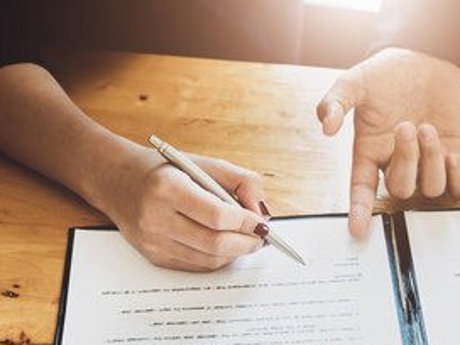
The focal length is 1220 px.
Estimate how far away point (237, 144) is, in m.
0.917
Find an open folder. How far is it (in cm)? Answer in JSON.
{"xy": [443, 320], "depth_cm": 78.0}
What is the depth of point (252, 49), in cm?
116.0
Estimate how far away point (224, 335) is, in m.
0.763
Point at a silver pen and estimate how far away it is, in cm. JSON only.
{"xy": [213, 188], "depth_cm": 80.5}
